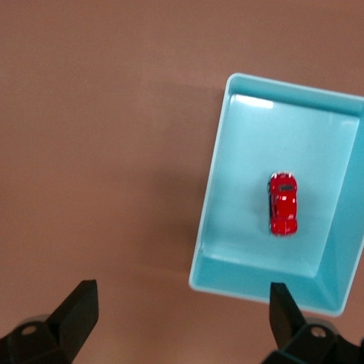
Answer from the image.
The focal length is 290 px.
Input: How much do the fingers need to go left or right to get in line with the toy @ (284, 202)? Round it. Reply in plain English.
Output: 14 centimeters to the right, more or less.
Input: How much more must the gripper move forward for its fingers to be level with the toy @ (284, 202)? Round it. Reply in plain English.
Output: I'd say 30 centimeters.
